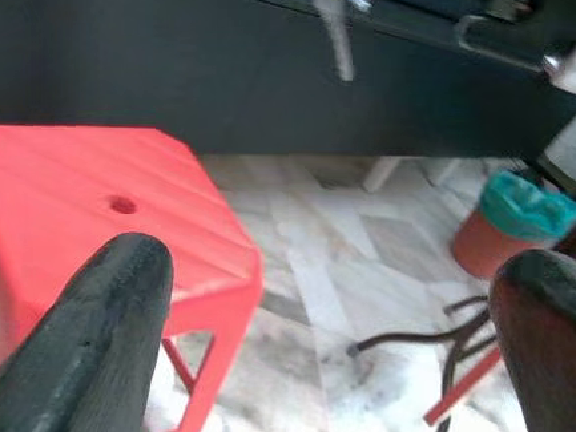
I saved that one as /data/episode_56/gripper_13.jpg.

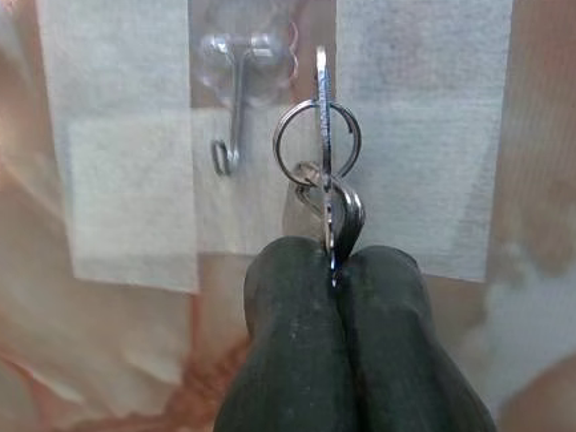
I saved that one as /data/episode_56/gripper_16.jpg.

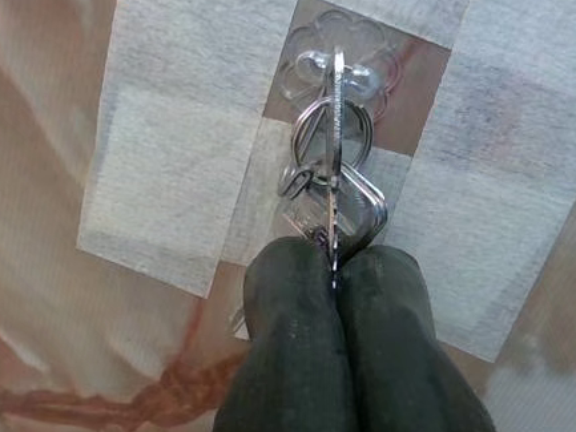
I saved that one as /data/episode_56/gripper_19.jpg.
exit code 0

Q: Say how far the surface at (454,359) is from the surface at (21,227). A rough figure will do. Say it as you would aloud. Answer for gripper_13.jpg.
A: eighty-two centimetres
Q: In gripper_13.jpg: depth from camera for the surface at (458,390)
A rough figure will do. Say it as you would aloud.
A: seventy-three centimetres
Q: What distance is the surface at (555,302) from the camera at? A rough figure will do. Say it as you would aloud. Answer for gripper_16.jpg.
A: twelve centimetres
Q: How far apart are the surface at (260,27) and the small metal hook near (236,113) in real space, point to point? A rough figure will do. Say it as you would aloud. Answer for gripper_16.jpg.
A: two centimetres
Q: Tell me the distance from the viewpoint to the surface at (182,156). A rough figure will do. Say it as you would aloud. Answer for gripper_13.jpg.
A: sixty-eight centimetres
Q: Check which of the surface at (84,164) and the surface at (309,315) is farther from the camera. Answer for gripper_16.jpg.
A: the surface at (84,164)
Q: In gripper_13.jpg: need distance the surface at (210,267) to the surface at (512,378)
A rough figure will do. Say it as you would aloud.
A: forty-eight centimetres
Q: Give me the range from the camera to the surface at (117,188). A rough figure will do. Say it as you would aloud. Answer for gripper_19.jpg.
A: twelve centimetres
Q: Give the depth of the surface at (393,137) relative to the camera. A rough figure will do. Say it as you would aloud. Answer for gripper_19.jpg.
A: eleven centimetres
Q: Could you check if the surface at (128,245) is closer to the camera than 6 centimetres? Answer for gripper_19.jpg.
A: no
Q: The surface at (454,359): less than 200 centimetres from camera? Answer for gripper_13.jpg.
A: yes
